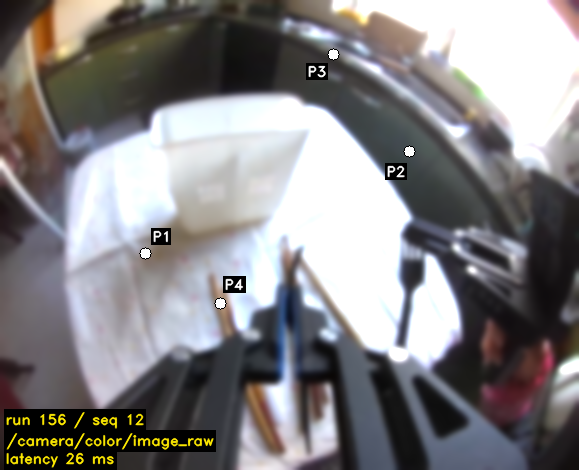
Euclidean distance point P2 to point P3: 43.5 centimetres
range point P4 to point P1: 12.2 centimetres
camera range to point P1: 24.7 centimetres
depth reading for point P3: 57.6 centimetres
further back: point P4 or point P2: point P2
